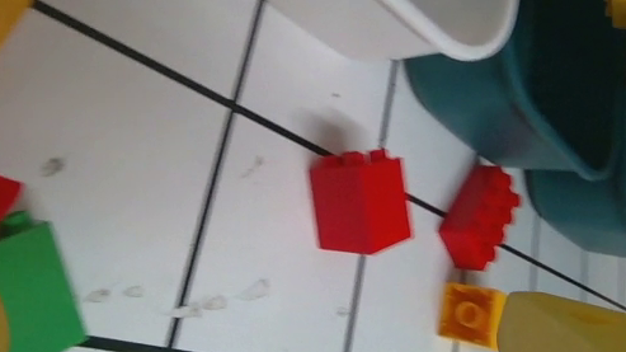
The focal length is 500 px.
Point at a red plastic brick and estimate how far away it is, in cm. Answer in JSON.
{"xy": [358, 189], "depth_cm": 21.6}
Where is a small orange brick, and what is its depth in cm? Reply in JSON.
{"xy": [471, 308], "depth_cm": 28.6}
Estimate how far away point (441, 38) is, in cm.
19.5
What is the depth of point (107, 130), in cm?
17.8
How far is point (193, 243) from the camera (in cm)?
19.6
